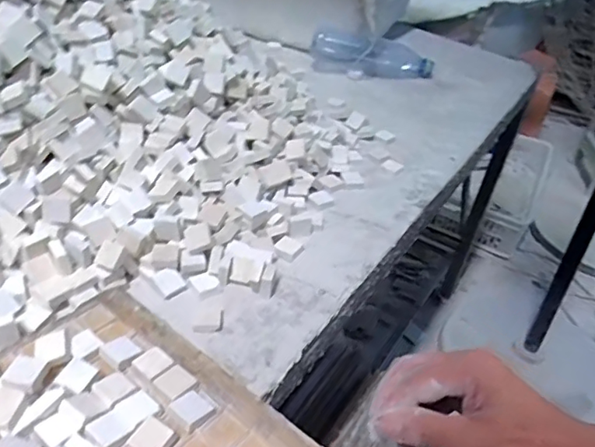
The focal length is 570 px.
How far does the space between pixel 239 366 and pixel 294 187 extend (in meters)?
0.264

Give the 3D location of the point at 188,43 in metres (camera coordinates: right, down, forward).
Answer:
(-0.136, -0.224, 0.707)

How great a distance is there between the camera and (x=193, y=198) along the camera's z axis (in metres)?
0.615

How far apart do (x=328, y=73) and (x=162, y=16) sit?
0.387 m

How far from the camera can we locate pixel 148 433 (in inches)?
15.99

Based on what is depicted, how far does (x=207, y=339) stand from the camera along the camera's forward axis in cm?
50.5

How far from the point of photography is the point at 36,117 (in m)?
0.590

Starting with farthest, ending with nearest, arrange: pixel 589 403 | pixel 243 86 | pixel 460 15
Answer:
1. pixel 460 15
2. pixel 589 403
3. pixel 243 86

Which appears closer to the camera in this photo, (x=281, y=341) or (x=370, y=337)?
(x=281, y=341)

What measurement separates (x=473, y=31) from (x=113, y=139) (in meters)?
1.163

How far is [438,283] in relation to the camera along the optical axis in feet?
4.931

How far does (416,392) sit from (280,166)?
36.9 centimetres

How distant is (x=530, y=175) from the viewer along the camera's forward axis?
1967 millimetres

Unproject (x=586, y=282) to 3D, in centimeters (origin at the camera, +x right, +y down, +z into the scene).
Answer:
(82.1, 16.7, 160.9)

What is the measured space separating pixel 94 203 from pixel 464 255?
1.231 m

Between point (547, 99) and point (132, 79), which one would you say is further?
point (547, 99)

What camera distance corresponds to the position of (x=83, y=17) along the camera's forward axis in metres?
0.681

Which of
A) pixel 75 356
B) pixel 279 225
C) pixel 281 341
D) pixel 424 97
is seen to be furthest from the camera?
pixel 424 97

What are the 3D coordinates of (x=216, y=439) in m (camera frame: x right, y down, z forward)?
(-0.060, 0.160, 0.421)

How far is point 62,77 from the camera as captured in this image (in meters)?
0.623

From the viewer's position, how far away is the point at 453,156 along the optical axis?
0.827 metres

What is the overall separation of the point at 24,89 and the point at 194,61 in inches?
8.01

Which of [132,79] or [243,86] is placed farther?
[243,86]
